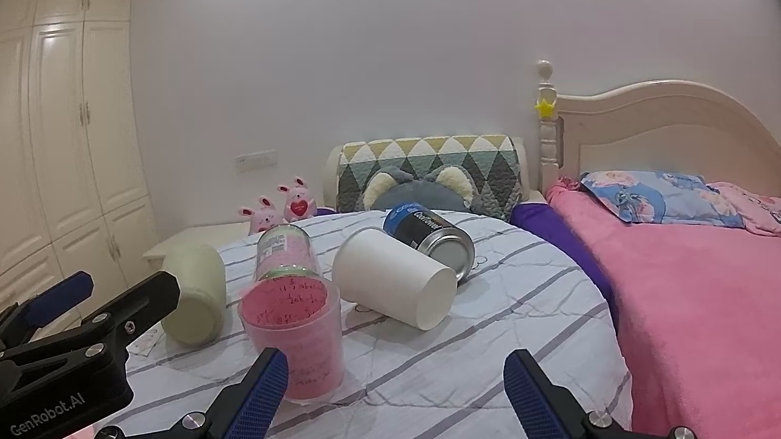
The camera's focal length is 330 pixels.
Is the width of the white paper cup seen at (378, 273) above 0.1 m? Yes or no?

No.

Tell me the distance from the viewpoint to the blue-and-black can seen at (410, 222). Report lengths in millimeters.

Around 338 mm.

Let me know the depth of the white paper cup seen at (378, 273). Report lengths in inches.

Around 10 in.

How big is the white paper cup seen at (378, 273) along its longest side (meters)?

Around 0.10 m.

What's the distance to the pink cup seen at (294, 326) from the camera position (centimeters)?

Around 18 cm.

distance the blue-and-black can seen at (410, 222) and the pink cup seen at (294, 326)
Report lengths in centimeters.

Around 19 cm.

